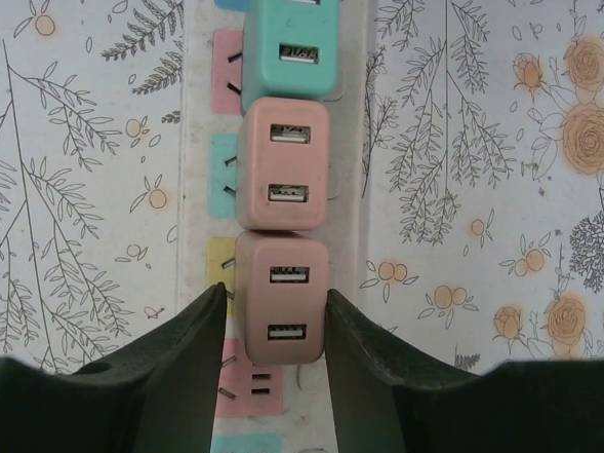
In the gripper's forward direction, the gap from the tips to the teal USB plug measures 4 cm.
